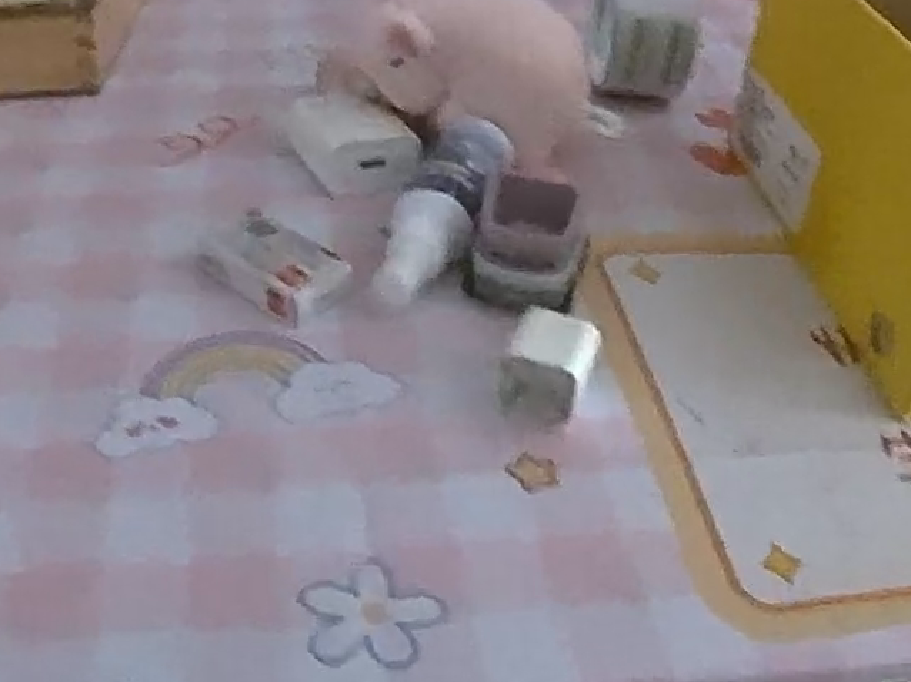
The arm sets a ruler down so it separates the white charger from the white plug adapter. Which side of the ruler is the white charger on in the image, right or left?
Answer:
Left.
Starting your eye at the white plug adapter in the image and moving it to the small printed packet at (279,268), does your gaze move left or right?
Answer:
Left.
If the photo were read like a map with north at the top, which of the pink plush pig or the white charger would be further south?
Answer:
The white charger.
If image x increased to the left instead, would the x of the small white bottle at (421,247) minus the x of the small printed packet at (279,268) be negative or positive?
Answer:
Negative.
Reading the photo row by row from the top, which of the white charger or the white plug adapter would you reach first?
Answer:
The white charger.
